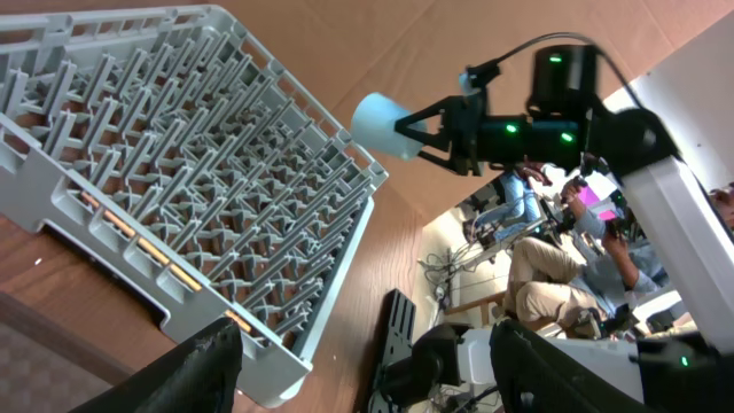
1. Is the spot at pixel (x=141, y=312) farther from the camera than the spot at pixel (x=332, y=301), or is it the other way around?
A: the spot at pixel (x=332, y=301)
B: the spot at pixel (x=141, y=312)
A
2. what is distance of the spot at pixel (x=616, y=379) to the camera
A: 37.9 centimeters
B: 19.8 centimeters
A
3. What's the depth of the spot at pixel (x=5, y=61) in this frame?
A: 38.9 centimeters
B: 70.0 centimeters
A
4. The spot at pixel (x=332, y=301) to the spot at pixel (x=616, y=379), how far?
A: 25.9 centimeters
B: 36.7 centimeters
B
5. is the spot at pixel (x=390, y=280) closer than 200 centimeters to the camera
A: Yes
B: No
A
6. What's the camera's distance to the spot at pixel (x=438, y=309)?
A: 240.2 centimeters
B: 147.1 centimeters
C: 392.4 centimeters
A
